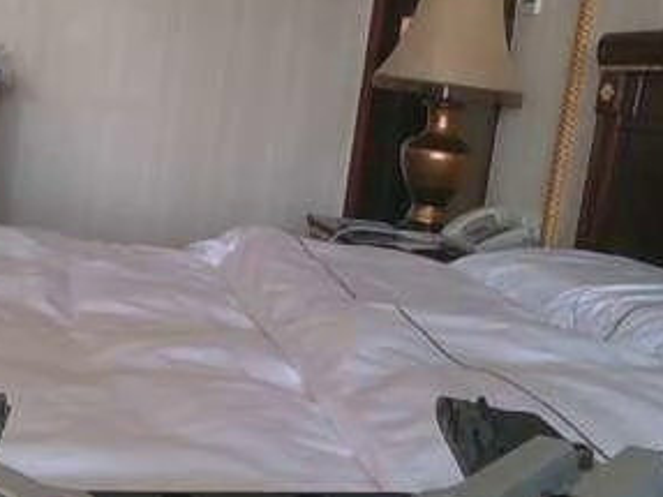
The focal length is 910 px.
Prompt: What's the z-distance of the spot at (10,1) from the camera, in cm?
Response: I'd estimate 349.5 cm.

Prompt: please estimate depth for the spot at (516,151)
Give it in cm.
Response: It's roughly 281.9 cm from the lens.

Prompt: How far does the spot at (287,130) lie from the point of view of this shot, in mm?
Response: Roughly 3990 mm.

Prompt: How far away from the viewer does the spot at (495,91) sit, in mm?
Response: The spot at (495,91) sits about 2647 mm away.

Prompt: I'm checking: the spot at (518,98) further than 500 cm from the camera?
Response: no

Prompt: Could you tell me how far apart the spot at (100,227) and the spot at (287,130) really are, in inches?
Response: It's about 36.3 in.

